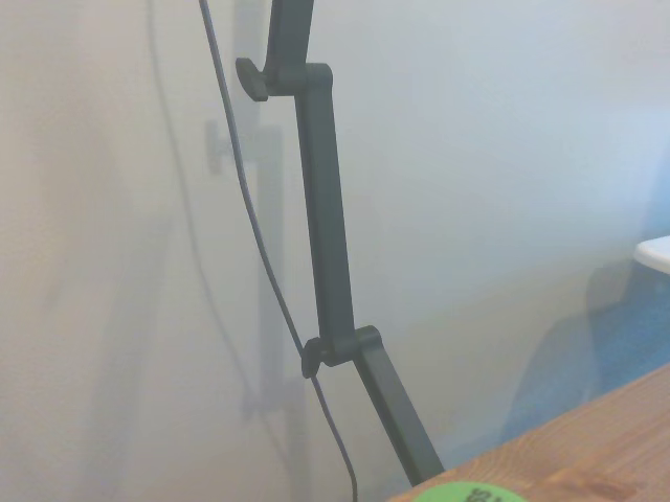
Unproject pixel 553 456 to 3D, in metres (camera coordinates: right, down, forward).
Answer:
(0.165, 0.152, 0.486)

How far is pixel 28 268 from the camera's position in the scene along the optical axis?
0.538 meters

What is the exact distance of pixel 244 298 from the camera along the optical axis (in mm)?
676

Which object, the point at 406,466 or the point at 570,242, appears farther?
the point at 570,242

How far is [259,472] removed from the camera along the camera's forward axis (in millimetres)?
769

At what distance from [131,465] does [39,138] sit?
0.342m

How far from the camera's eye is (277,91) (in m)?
0.493

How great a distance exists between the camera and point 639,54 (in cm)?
95.0

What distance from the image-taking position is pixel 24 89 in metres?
0.493

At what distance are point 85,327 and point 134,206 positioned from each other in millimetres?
119

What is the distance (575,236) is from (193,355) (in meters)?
0.643

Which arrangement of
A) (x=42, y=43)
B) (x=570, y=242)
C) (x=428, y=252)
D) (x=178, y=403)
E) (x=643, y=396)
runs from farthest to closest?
(x=570, y=242), (x=428, y=252), (x=178, y=403), (x=643, y=396), (x=42, y=43)

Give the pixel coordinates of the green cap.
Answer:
(467,494)

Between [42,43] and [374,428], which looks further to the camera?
[374,428]

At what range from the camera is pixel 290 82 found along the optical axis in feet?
1.613

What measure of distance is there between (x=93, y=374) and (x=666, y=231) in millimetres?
1024

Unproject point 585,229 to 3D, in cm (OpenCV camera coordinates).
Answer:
(39.8, -3.9, 102.3)

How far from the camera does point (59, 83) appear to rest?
50.6 cm
